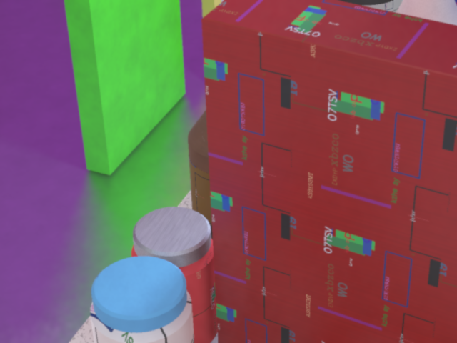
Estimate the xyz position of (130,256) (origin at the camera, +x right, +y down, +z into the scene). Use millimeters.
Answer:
(-182, 157, 1922)

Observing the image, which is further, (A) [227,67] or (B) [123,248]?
(B) [123,248]

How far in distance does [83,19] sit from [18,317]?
0.56 meters

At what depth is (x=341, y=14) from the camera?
61.9 cm

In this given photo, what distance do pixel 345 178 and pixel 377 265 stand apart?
0.07 metres

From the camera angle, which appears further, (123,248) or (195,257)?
(123,248)

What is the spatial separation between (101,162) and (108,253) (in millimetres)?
256

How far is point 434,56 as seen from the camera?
0.57 metres

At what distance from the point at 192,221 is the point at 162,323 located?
0.350 ft

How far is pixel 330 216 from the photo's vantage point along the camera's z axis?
654mm

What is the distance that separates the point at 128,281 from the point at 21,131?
5.411 ft

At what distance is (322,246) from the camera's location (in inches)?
26.46

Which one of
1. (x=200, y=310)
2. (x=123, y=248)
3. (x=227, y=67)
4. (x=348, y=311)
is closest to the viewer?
(x=227, y=67)

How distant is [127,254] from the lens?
1927 mm

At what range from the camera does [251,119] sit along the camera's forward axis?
2.113ft

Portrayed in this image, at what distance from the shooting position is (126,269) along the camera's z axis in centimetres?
69.7

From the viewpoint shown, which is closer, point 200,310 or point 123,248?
point 200,310

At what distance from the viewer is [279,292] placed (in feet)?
2.35

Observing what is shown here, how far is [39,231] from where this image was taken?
78.38 inches

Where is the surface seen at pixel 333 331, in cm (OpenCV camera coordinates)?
(7.2, 10.9, 70.9)

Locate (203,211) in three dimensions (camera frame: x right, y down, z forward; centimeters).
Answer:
(-2.0, 3.3, 84.8)

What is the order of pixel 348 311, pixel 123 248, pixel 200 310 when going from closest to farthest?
pixel 348 311
pixel 200 310
pixel 123 248

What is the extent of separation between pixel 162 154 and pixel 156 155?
0.01m
